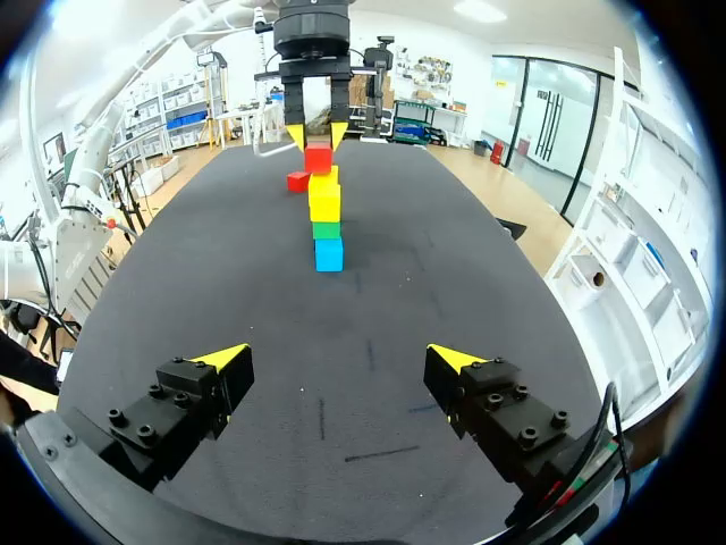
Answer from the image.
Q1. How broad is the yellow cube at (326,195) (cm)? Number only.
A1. 3.1

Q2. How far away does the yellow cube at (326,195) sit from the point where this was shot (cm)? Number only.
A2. 22.9

